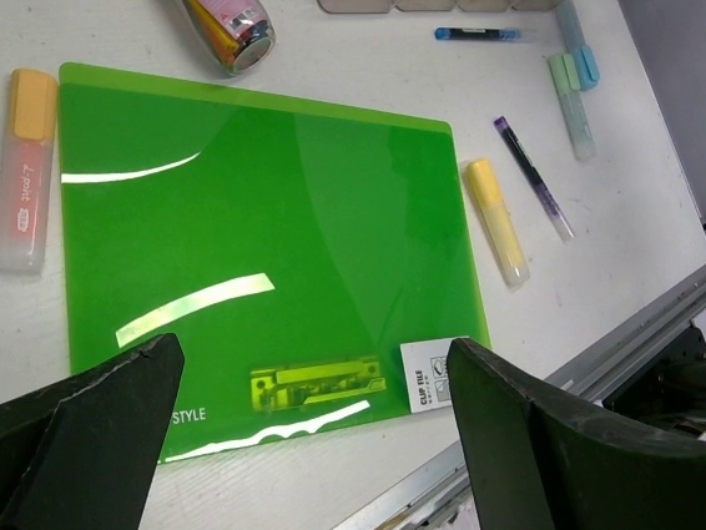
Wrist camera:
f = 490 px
In a right-to-left scan of the image, is the yellow highlighter near 512,262 met before or after the midpoint?
Before
If the camera panned left, would the yellow highlighter near 512,262's distance from the centre of the view grow?
Yes
Looking from the camera, should the label 'the green folder is on the right of the orange highlighter near 21,222' be rejected?
No
A list of the two items meant to run from right to left was accidentally written left to right. Which item heads that mistaken list, the orange highlighter near 21,222 or the green folder?
The orange highlighter
If the only one of the yellow highlighter near 512,262 and the orange highlighter near 21,222 left unmoved is the one nearest the lens, is the orange highlighter near 21,222 left unmoved?
Yes
